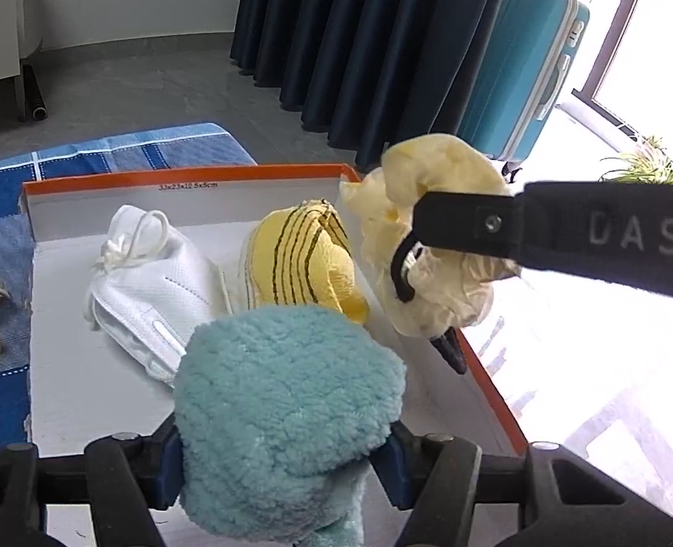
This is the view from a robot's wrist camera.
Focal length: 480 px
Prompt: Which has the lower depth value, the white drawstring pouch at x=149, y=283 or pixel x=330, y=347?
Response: Pixel x=330, y=347

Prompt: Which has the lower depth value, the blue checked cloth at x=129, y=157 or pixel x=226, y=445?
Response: Pixel x=226, y=445

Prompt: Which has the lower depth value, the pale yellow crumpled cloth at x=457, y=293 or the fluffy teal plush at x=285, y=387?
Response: The fluffy teal plush

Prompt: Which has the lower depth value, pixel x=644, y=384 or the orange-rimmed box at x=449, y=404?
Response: The orange-rimmed box at x=449, y=404

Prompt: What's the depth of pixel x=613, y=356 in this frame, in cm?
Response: About 103.3 centimetres

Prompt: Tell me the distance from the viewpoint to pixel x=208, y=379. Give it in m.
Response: About 0.112 metres

